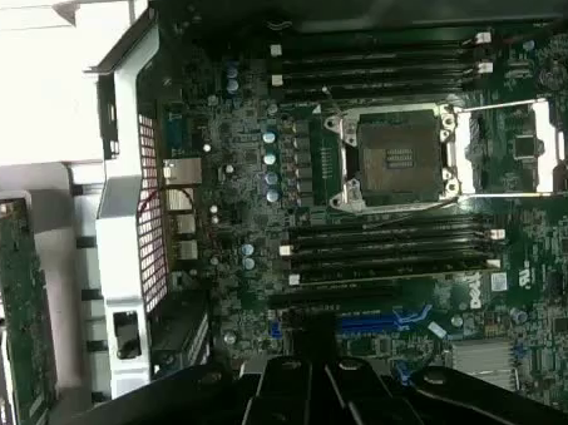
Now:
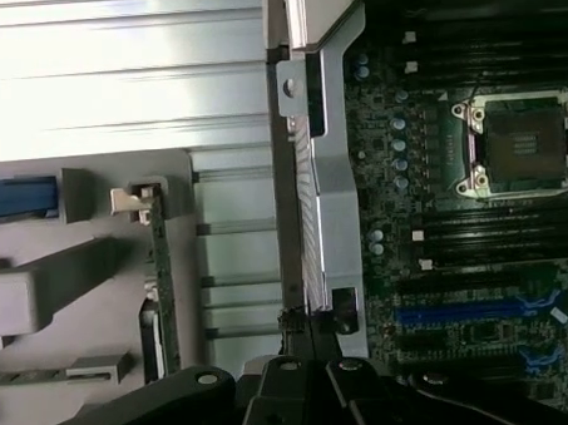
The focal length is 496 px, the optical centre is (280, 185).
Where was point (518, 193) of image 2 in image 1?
[394, 207]
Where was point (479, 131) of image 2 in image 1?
[353, 144]
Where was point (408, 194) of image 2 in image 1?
[281, 208]
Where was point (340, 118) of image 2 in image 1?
[132, 141]
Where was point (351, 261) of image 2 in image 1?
[129, 284]
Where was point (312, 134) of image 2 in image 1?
[107, 157]
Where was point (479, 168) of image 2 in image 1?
[352, 182]
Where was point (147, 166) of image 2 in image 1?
[26, 179]
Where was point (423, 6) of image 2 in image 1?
[285, 20]
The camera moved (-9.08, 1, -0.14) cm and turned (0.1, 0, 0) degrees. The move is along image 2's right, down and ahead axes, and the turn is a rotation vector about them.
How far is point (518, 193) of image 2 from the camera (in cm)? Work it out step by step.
Match in image 1: (394, 207)
Lens distortion: small
Without the rotation = (394, 207) rotated by (-0.1, 0, 0) degrees = (394, 208)
Disparity in x = 394 - 518 = -124 px
Pixels from centre = 394 - 280 = 114 px
Depth = (focal length * move right - pixels from centre * move ahead) / disparity = (496 * (-9.08) - 114 * (-0.14)) / (-124) = (-4503.68 - (-15.96)) / (-124) = -4487.72 / (-124) = 36.2 cm
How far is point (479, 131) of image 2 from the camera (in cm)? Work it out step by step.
Match in image 1: (353, 144)
Lens distortion: small
Without the rotation = (353, 144) rotated by (-0.1, 0, 0) degrees = (353, 145)
Disparity in x = 353 - 479 = -126 px
Pixels from centre = 353 - 280 = 73 px
Depth = (focal length * move right - pixels from centre * move ahead) / disparity = (496 * (-9.08) - 73 * (-0.14)) / (-126) = (-4503.68 - (-10.22)) / (-126) = -4493.46 / (-126) = 35.7 cm
